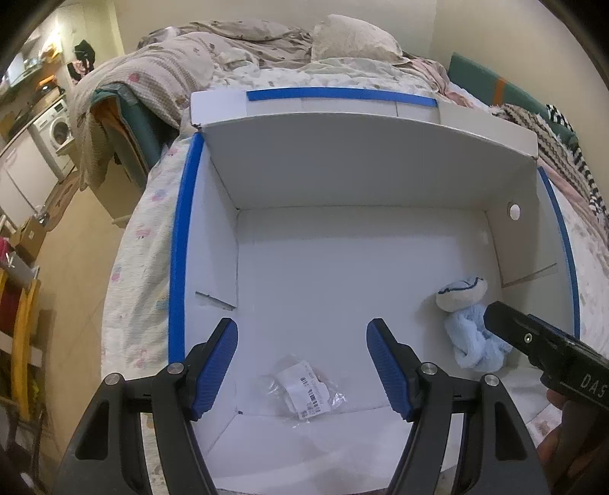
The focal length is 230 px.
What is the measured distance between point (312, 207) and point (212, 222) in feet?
0.38

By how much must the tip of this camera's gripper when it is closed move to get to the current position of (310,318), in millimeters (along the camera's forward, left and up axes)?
(84, -8, -20)

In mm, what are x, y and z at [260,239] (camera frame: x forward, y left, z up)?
(239, 43, 20)

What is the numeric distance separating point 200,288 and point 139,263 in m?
0.18

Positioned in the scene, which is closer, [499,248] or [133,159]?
[499,248]

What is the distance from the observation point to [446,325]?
0.20 meters

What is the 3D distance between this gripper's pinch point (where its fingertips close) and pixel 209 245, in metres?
0.08

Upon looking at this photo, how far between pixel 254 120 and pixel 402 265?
0.19m

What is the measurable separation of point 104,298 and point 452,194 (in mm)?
1196

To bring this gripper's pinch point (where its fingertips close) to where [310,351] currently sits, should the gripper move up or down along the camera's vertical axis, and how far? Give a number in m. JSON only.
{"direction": "down", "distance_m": 0.051}

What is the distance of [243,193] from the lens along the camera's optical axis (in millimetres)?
217

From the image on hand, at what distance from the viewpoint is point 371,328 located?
108 mm

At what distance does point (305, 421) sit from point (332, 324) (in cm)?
9.6

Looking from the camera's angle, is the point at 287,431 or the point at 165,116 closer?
the point at 287,431

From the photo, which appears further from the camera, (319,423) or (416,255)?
(416,255)

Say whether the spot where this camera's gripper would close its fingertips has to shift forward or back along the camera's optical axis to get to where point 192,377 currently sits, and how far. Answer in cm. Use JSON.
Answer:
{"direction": "back", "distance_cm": 6.2}

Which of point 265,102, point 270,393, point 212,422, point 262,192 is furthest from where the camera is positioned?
point 265,102

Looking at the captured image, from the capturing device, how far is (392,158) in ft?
0.57

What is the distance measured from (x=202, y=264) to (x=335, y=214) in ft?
0.50

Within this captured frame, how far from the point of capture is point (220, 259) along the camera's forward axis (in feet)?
0.59

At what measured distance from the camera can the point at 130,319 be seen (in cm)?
21.9

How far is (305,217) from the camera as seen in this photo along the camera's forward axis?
0.802 feet

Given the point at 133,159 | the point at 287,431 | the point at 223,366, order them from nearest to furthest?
the point at 223,366
the point at 287,431
the point at 133,159

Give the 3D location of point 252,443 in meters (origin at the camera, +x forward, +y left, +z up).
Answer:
(0.131, 0.037, -0.136)

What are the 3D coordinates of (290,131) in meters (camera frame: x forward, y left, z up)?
(0.147, 0.008, 0.089)

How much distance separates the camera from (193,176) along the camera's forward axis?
5.15 inches

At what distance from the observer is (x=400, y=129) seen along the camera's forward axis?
14.2cm
